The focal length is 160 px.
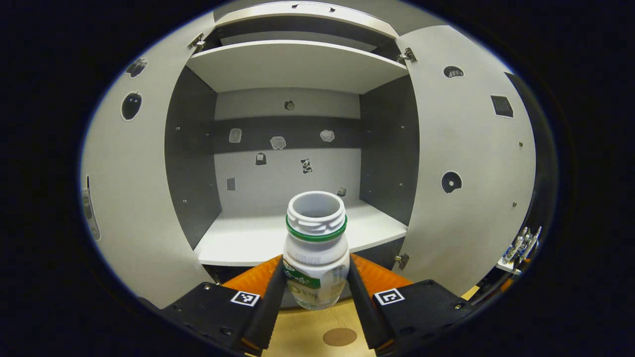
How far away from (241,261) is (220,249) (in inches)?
2.54

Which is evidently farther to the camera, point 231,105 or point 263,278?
point 231,105

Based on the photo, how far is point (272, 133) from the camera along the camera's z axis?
18.23 inches

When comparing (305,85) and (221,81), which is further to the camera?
(305,85)

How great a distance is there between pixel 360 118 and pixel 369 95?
107 millimetres

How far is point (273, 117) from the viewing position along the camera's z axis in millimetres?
450

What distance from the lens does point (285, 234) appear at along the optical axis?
0.337 m

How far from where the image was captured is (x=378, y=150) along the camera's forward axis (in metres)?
0.452

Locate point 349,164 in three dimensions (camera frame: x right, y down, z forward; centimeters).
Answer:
(11.6, -6.5, 55.8)

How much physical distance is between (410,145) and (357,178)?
285 millimetres

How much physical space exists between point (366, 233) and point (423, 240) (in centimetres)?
13.6

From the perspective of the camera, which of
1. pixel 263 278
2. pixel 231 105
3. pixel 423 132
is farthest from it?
pixel 231 105

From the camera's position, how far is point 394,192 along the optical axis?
1.279ft

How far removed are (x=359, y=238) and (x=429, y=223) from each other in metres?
0.156

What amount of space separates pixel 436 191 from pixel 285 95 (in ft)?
1.670

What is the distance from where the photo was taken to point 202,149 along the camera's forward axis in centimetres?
33.3

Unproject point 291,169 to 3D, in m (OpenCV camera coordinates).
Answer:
(-0.084, -0.039, 0.511)

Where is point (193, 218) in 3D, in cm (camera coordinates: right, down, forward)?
(-25.8, 9.0, 24.7)

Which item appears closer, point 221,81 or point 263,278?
point 263,278

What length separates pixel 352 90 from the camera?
464mm

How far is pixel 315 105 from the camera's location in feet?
1.547

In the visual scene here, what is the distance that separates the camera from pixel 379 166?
45.4cm

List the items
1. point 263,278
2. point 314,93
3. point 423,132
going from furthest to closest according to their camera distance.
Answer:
point 314,93 → point 423,132 → point 263,278
